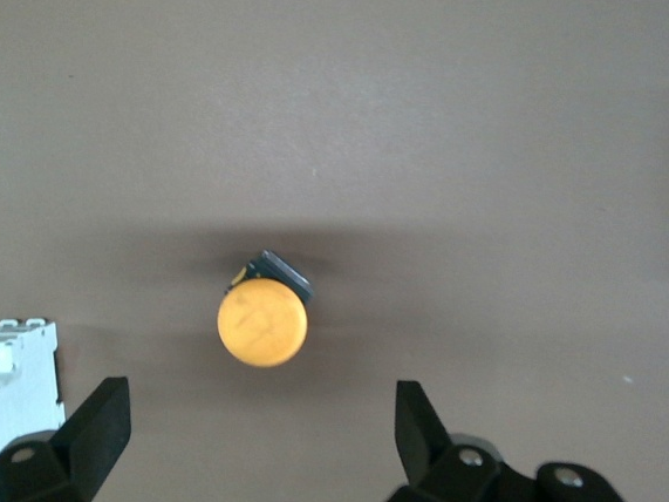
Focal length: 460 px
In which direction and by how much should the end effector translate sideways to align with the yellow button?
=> left: 0.4 centimetres
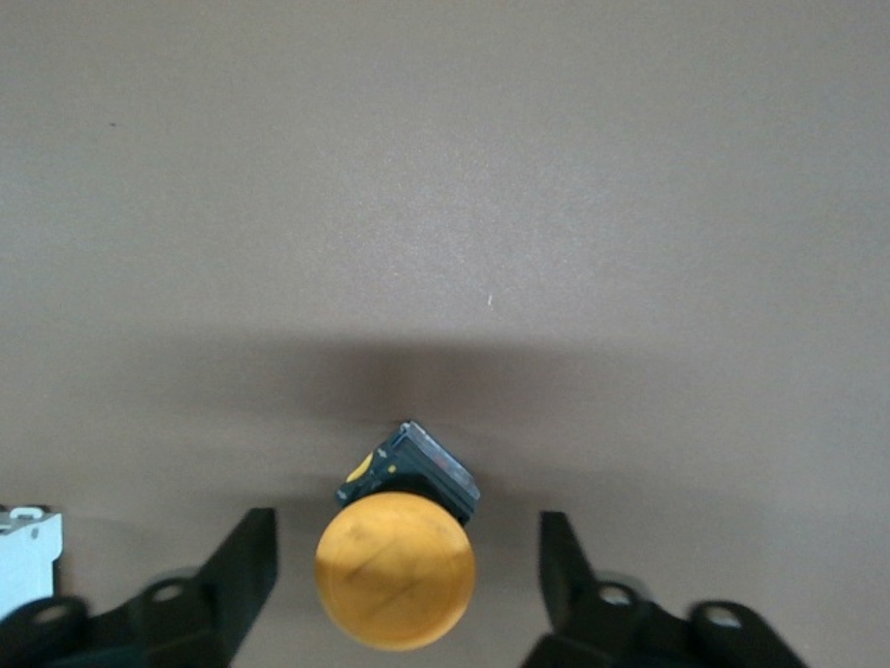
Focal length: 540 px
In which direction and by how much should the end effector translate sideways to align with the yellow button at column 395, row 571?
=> left: 0.2 centimetres
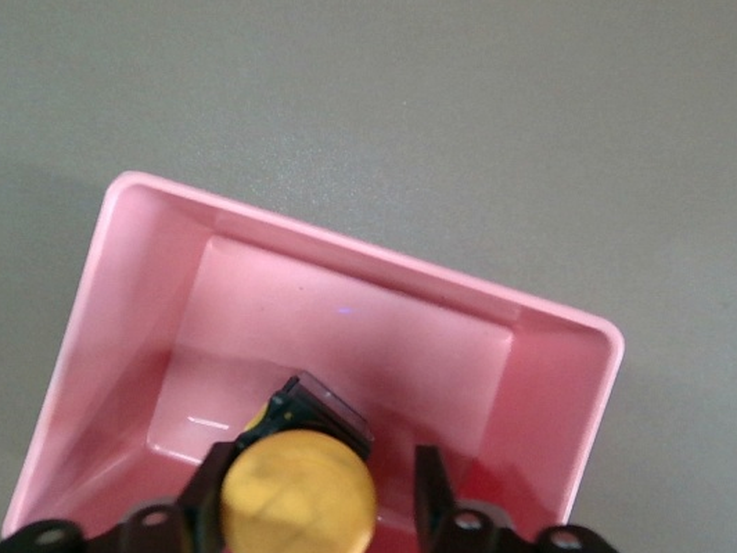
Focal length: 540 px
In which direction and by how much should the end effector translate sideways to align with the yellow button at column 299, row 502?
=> left: 0.6 centimetres
